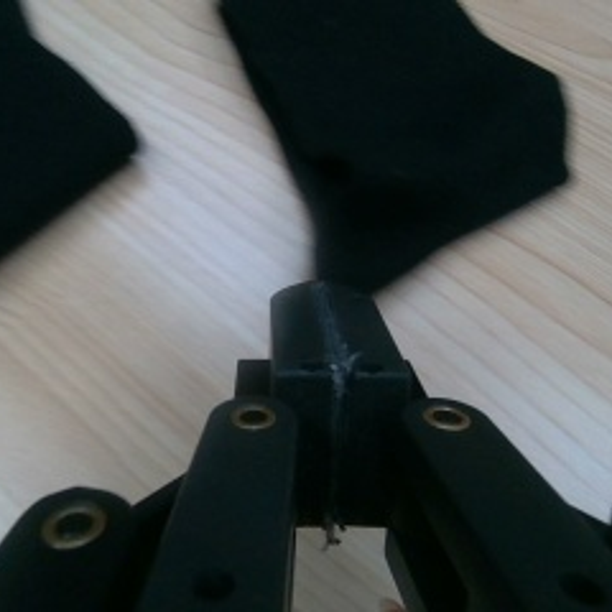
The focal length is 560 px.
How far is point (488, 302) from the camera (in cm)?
15.3
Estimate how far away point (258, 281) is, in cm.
15.1
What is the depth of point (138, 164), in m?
0.17
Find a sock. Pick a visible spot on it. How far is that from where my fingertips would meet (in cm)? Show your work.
Where the fingertips would meet: pixel (305, 337), depth ≈ 11.2 cm
Sock: pixel (419, 118), depth ≈ 16.8 cm
Ahead = object depth - fingertip depth = 16.8 - 11.2 = 5.6 cm
Right of the fingertips ≈ 3.9 cm
Down from the fingertips ≈ -6.3 cm
Total distance = sqrt(ahead^2 + right^2 + down^2) = sqrt(5.6^2 + 3.9^2 + (-6.3)^2) = 9.3 cm
